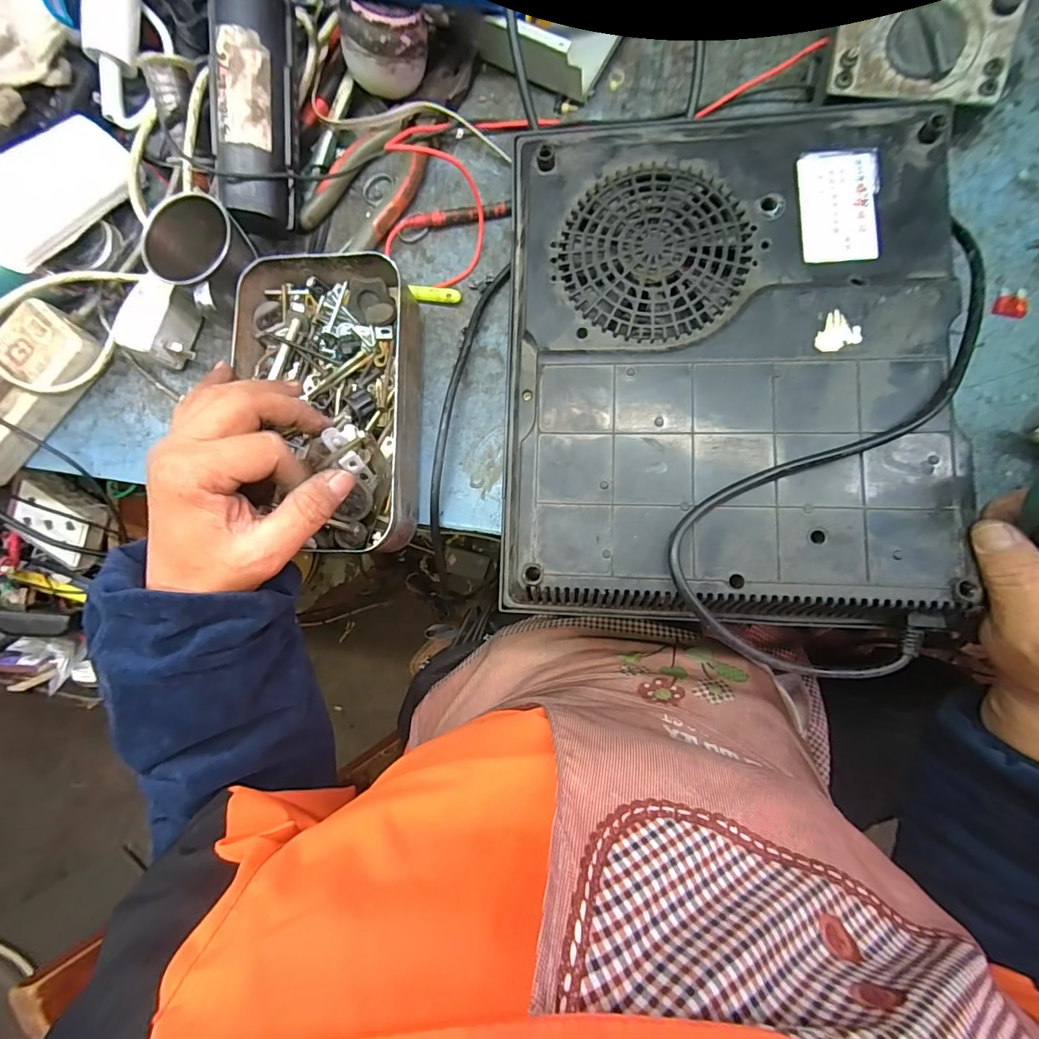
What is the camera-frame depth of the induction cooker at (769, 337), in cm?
30.5
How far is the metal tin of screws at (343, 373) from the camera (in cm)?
33.4
